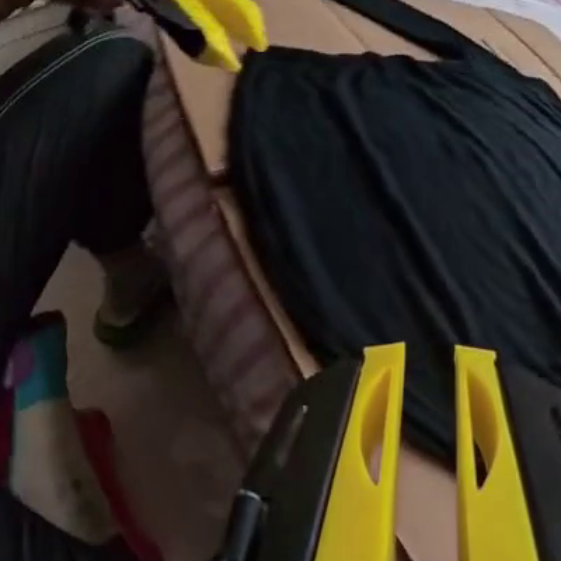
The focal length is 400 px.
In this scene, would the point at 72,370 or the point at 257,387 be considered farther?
the point at 72,370

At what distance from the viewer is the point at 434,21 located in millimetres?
874

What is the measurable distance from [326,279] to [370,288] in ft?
0.171

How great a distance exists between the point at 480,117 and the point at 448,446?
0.623 m

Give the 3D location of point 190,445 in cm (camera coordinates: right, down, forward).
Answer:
(-30.5, 48.7, 118.6)

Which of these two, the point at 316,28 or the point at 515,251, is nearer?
the point at 515,251

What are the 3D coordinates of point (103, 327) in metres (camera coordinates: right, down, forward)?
(-0.573, 0.125, 1.248)

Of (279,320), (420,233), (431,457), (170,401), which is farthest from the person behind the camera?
(170,401)

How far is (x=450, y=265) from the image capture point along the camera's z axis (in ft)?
1.540

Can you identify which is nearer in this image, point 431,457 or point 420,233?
point 431,457

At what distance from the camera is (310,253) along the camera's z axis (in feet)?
1.490

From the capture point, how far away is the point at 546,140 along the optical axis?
2.280ft

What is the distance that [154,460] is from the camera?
1.156 metres

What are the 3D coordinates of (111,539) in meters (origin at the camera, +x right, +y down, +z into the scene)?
(-0.327, 0.409, 0.582)

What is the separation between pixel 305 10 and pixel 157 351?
106.2 cm

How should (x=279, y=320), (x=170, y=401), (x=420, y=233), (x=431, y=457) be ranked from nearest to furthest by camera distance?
(x=431, y=457), (x=279, y=320), (x=420, y=233), (x=170, y=401)

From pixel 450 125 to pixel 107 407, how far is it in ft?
4.041

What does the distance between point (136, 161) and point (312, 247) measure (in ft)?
1.659

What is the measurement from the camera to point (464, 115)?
65.7cm

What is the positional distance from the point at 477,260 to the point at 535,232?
14.4 centimetres

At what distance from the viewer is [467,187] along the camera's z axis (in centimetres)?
55.4

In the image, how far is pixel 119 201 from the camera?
0.842m

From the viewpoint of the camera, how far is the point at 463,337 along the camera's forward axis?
412 millimetres
